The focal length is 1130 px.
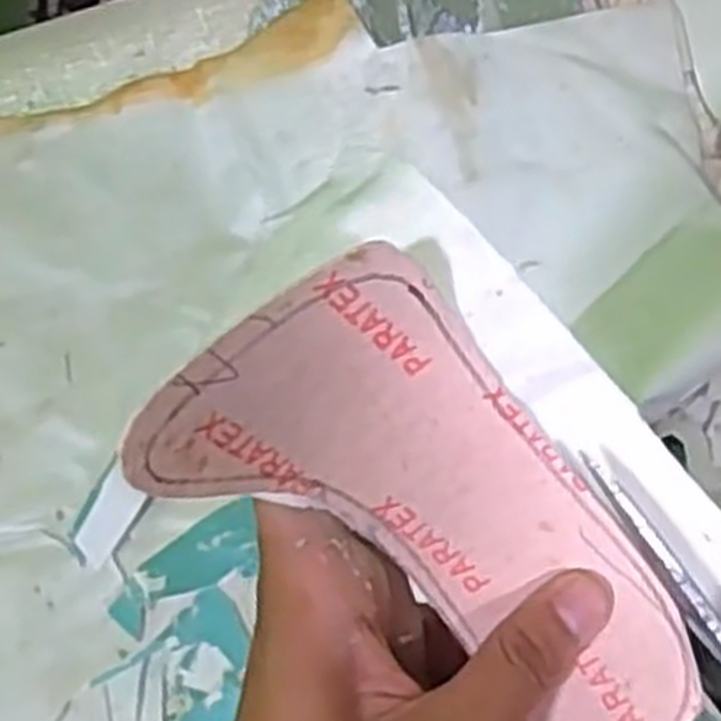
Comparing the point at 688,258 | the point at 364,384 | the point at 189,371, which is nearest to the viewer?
the point at 189,371

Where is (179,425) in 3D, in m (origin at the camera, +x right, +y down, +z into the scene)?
(-0.036, 0.013, 0.236)

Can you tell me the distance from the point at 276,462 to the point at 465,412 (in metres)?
0.05

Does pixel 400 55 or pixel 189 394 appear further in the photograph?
pixel 400 55

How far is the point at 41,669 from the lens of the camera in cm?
66.4

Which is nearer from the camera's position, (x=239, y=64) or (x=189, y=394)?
(x=189, y=394)

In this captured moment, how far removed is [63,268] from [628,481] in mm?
508

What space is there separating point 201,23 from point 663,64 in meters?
0.29

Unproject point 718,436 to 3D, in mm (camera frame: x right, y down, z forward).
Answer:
(203, 43, 623)

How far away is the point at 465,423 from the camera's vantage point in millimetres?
272

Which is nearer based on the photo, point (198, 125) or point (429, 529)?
point (429, 529)

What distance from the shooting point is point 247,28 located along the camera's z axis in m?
0.73

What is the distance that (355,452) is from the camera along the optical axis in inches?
10.54

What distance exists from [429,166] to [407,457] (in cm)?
41.2

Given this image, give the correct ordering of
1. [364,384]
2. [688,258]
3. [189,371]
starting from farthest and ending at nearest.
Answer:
[688,258]
[364,384]
[189,371]

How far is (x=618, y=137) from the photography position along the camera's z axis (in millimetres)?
671

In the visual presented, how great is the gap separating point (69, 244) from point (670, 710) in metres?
0.54

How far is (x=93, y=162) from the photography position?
724mm

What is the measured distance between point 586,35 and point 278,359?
0.51m

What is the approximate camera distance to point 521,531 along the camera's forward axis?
283 mm

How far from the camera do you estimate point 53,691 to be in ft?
2.17

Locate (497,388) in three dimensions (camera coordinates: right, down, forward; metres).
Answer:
(0.033, 0.007, 0.271)

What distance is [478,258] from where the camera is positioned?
0.26 meters
